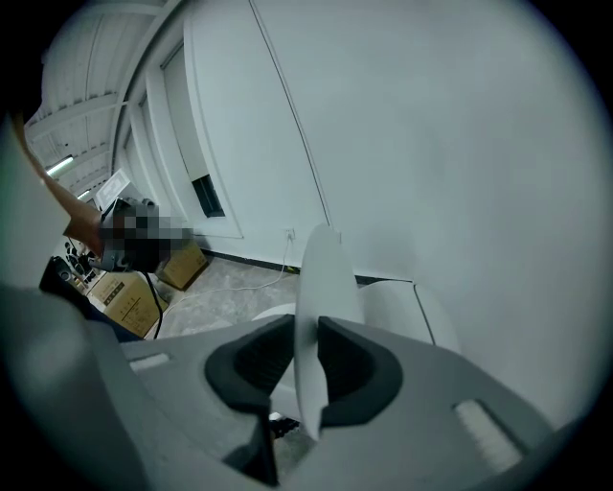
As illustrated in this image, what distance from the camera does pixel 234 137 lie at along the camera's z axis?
797 millimetres

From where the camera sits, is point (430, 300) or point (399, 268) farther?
point (399, 268)

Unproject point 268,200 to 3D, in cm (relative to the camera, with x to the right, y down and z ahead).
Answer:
(-27.2, -30.7, 100.1)

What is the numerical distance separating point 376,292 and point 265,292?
0.991 meters

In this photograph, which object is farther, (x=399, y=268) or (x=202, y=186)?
(x=202, y=186)

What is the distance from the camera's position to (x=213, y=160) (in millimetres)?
941

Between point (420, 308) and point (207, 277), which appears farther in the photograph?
point (207, 277)

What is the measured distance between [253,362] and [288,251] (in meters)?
1.161

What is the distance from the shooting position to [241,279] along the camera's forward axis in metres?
1.349

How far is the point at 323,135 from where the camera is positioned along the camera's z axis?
2.126 ft

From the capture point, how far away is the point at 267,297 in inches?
44.69

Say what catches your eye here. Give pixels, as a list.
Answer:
- toilet lid [323, 279]

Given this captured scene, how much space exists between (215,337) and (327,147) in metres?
0.844

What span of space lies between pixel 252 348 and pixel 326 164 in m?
0.838

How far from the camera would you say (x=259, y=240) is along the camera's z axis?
4.186 ft

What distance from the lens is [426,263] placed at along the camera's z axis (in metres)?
0.822

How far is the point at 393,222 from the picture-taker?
776 mm

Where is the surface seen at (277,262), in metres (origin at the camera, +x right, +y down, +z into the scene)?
(-0.275, 0.176, 1.340)
